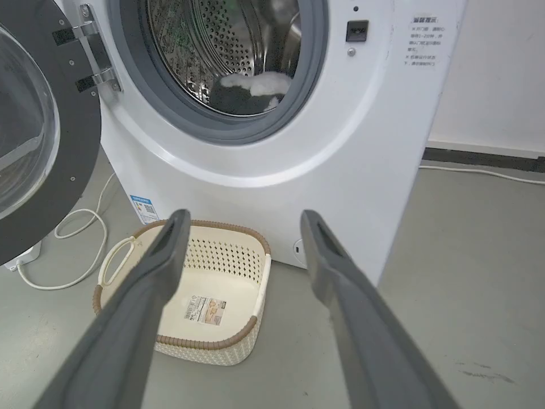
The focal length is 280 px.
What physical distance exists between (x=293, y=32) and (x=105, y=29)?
0.423 meters

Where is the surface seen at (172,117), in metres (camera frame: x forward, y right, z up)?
(0.488, -0.182, 0.160)

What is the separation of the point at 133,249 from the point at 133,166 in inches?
7.29

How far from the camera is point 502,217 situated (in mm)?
742

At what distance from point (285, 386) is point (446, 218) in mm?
570

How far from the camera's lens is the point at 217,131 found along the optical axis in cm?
47.7

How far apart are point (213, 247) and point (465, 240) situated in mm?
589

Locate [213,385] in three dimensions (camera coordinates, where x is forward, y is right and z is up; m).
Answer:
(0.482, -0.104, -0.324)

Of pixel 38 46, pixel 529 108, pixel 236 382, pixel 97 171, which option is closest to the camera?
pixel 38 46

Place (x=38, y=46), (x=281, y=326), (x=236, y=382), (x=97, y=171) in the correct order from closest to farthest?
(x=38, y=46), (x=236, y=382), (x=281, y=326), (x=97, y=171)

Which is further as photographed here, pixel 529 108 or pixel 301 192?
pixel 529 108

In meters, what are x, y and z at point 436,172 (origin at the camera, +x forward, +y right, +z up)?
(0.891, 0.490, 0.097)

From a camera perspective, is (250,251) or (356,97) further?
(250,251)

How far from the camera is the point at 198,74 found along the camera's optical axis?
576 mm

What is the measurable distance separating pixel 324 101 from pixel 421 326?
45.7 centimetres

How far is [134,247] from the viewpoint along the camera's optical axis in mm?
555

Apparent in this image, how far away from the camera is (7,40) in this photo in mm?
315

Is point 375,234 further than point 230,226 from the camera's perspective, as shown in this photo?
No

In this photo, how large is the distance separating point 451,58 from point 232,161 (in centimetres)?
33.8

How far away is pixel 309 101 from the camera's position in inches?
15.46

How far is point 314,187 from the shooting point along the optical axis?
462 millimetres

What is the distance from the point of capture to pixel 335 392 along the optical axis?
47.7 cm

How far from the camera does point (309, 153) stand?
1.448ft
